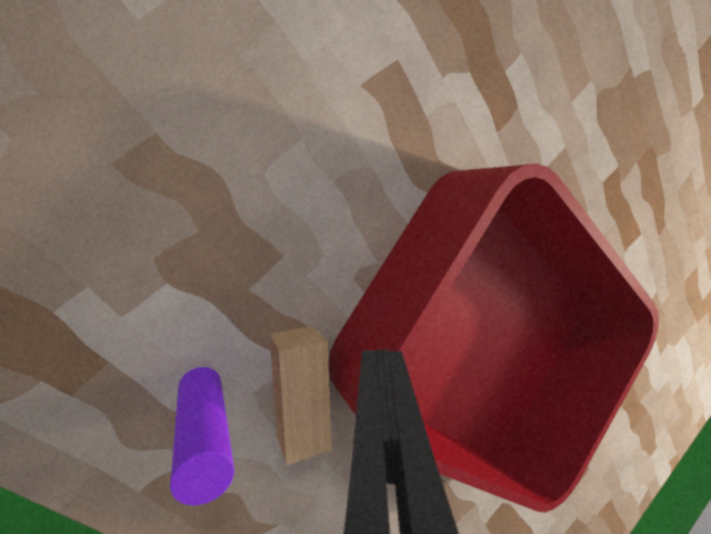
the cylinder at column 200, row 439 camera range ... 149 mm
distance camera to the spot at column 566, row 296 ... 342 mm
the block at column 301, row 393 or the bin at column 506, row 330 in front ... the block
